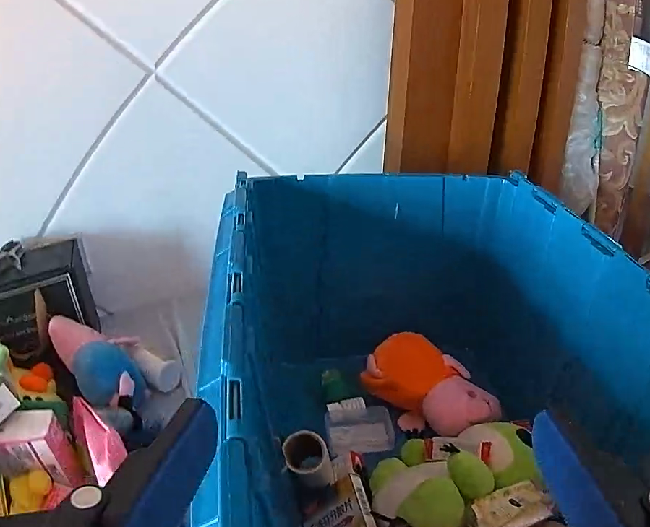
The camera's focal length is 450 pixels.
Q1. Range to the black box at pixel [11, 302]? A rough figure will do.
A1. about 55 cm

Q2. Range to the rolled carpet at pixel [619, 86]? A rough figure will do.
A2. about 91 cm

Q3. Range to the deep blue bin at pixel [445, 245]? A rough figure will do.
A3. about 63 cm

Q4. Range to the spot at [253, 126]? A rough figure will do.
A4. about 76 cm

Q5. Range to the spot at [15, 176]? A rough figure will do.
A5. about 59 cm

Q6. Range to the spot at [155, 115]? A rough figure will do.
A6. about 67 cm

